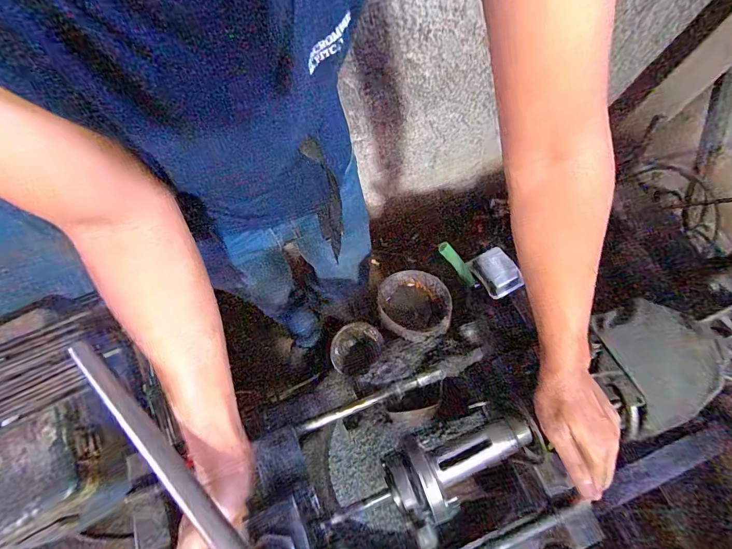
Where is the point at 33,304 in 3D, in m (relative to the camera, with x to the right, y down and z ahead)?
(-0.869, 0.078, 0.945)

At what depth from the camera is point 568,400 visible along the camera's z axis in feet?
1.23

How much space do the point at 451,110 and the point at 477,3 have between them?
10.36 inches

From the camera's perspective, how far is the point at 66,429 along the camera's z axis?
78.9cm

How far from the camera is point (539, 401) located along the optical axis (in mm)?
389

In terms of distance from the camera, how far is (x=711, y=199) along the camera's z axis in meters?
1.25

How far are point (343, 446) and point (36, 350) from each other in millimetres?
812

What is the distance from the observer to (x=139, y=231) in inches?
11.60

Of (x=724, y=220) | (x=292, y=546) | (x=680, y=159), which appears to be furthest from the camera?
(x=680, y=159)

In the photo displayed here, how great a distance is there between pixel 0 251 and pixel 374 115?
102.0 centimetres

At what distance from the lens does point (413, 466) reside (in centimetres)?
38.9

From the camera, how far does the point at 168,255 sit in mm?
309

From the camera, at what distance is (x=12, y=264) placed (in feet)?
3.08

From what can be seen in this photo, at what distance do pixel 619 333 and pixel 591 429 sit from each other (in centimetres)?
15.8

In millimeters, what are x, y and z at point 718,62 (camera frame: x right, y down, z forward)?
(982, -591, 1006)

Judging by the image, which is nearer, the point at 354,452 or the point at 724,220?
the point at 354,452

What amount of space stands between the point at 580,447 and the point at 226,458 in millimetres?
344

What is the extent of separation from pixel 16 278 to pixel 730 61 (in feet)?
6.55

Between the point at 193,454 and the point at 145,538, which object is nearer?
the point at 193,454

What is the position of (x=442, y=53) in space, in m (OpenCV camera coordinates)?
(0.179, -0.519, 0.847)

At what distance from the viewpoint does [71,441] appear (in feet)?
2.57

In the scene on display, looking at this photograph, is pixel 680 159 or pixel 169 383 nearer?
pixel 169 383

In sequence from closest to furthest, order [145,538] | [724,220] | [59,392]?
1. [145,538]
2. [59,392]
3. [724,220]
